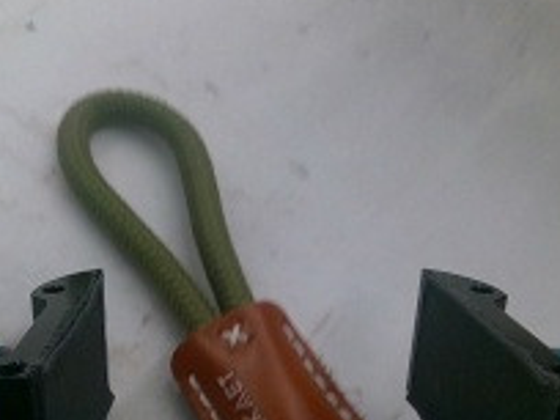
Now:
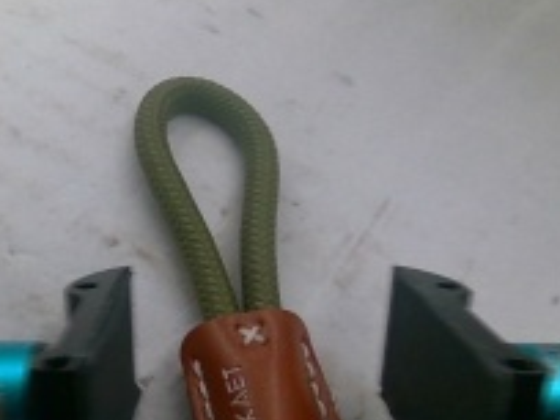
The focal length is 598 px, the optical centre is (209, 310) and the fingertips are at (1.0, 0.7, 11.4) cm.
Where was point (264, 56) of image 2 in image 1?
[218, 137]
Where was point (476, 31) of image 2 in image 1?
[456, 109]
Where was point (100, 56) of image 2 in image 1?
[37, 128]
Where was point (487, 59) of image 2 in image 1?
[468, 134]
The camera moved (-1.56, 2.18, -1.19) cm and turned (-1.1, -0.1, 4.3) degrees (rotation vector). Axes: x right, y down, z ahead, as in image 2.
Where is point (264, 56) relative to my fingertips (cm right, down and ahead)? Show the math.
Match in image 1: (218, 137)
Lens distortion: small
Corrected for the turn = (218, 137) rotated by (1.1, 0.1, -4.3) degrees = (206, 124)
Shift in y = 124 - 56 = 68 px
Pixels from centre = 124 - 310 = -186 px
Depth = (focal length · move down - pixels from centre · move ahead) / shift = (598 · 2.18 - (-186) · (-1.19)) / 68 = (1303.64 - 221.34) / 68 = 1082.3 / 68 = 15.9 cm
Right of the camera = (x - centre x) · depth / focal length = (264 - 209) · 15.9 / 598 = 1.5 cm
Down from the camera = (y - centre y) · depth / focal length = (56 - 310) · 15.9 / 598 = -6.8 cm
Offset = (right, down, depth) - fingertips = (1.5, -6.8, 15.9) - (1.0, 0.7, 11.4) = (0.5, -7.5, 4.5) cm
Between the fingers? no
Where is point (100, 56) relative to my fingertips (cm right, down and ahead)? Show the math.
Match in image 1: (37, 128)
Lens distortion: small
Corrected for the turn = (37, 128) rotated by (1.1, 0.1, -4.3) degrees = (23, 129)
Shift in x = 23 - 100 = -77 px
Pixels from centre = 23 - 209 = -186 px
Depth = (focal length · move right - pixels from centre · move ahead) / shift = (598 · (-1.56) - (-186) · (-1.19)) / (-77) = (-932.88 - 221.34) / (-77) = -1154.22 / (-77) = 15.0 cm
Right of the camera = (x - centre x) · depth / focal length = (100 - 209) · 15.0 / 598 = -2.7 cm
Down from the camera = (y - centre y) · depth / focal length = (56 - 310) · 15.0 / 598 = -6.4 cm
Offset = (right, down, depth) - fingertips = (-2.7, -6.4, 15.0) - (1.0, 0.7, 11.4) = (-3.7, -7.1, 3.6) cm
Between the fingers? no
